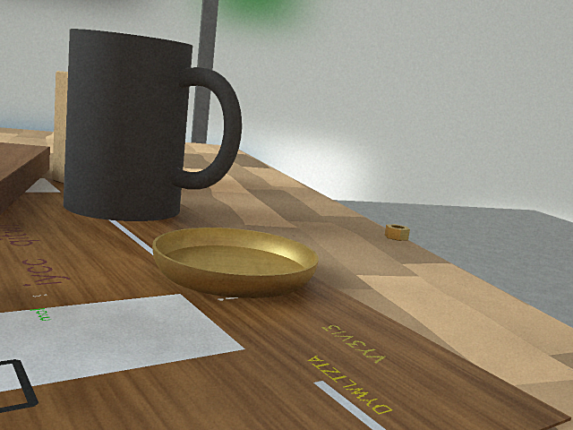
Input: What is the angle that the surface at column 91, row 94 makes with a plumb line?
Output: ~0 deg
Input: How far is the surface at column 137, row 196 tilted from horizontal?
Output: ~90 deg
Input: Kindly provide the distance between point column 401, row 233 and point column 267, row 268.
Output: ~4.8 inches
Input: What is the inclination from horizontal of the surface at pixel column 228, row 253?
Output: ~0 deg
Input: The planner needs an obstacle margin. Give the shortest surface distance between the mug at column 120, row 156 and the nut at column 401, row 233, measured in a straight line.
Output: ~4.0 inches
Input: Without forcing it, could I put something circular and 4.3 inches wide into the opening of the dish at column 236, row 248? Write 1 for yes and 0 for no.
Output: 0
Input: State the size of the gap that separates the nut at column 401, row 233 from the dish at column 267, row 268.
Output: ~3.7 inches
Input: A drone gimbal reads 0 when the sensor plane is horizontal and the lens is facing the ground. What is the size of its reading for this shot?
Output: ~78 deg
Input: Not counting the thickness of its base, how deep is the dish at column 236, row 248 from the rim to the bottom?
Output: ~0.3 inches
